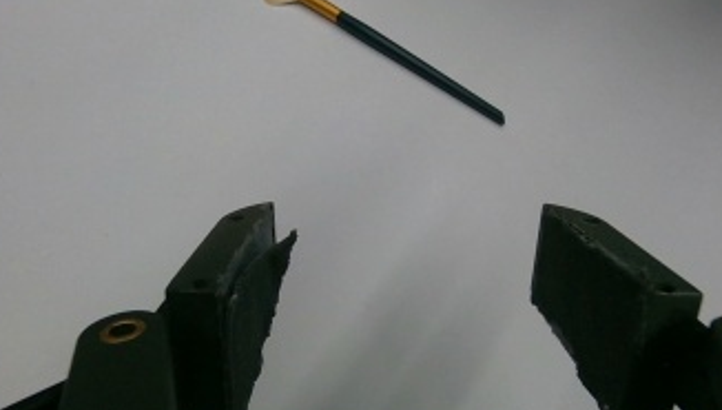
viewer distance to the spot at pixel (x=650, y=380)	7.2 cm
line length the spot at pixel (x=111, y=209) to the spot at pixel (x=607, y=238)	19.4 cm
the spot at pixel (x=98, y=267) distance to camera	19.2 cm
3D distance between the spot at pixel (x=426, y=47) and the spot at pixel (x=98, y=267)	19.5 cm
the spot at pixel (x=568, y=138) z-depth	23.7 cm
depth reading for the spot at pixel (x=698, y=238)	21.0 cm
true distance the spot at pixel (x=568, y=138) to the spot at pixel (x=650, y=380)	18.4 cm
